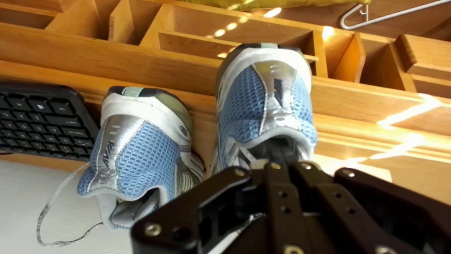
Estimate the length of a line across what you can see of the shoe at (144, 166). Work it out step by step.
Actual size ≈ 14.0 cm
Endpoints: (126, 228), (167, 92)
Size in pixels = √((167 - 126)² + (228 - 92)²) = 142 px
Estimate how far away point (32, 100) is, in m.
0.261
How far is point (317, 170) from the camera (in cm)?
12.5
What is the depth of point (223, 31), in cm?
48.6
